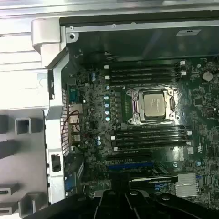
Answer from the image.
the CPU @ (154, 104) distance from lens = 354 mm
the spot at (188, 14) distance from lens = 218 mm
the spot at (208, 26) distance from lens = 219 mm
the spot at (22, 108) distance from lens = 371 mm
